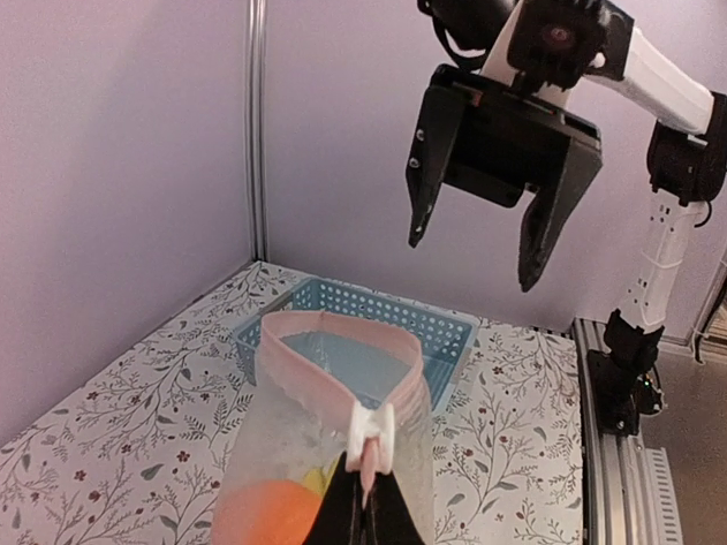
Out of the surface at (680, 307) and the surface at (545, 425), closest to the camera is the surface at (545, 425).
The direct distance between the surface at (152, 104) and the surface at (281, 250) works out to 46.8 centimeters.
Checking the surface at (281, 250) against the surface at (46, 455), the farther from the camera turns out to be the surface at (281, 250).
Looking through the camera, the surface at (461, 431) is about 48.4 centimeters away.
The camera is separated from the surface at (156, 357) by 56.5 centimeters.
